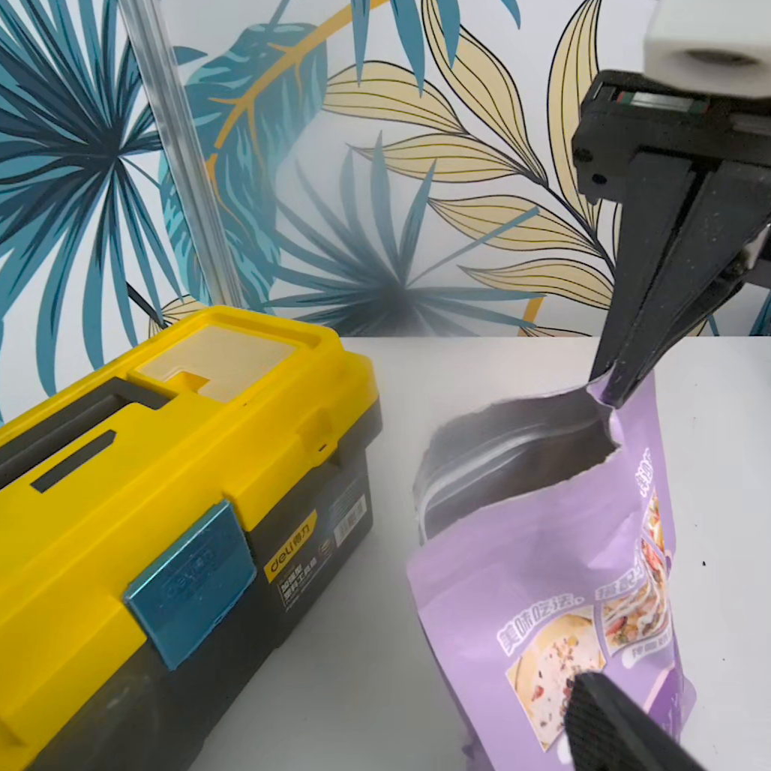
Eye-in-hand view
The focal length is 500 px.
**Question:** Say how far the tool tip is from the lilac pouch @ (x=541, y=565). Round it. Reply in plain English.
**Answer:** Distance from the claw tips to the lilac pouch is estimated at 4 inches.

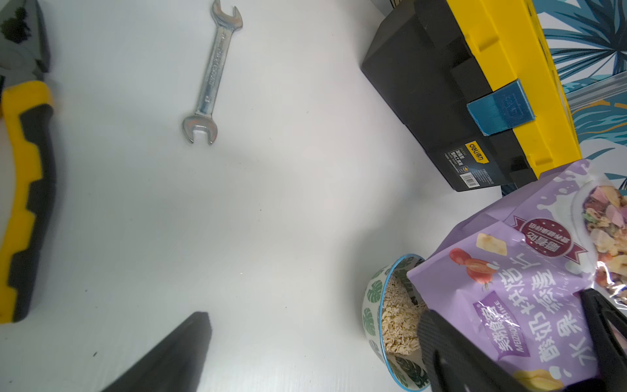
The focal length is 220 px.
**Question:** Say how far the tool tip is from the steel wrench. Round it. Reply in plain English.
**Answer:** Distance from the claw tips to the steel wrench is estimated at 7 inches.

